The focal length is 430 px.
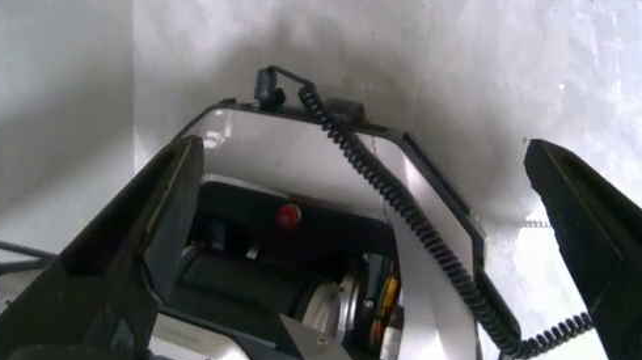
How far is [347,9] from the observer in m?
0.633

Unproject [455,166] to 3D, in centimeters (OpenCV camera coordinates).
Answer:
(19.6, -1.9, 61.9)

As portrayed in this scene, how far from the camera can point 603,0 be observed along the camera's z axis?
51.1 cm

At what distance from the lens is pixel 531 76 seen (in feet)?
1.818

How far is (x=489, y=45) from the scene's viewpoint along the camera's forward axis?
567 millimetres

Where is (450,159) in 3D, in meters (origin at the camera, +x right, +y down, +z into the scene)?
(0.189, -0.031, 0.619)

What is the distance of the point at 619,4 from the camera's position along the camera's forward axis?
1.661 feet

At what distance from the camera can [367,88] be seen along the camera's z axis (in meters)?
0.644

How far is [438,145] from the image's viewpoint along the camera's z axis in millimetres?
621

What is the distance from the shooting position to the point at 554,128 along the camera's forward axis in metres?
0.561

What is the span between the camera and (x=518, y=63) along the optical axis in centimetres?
55.7
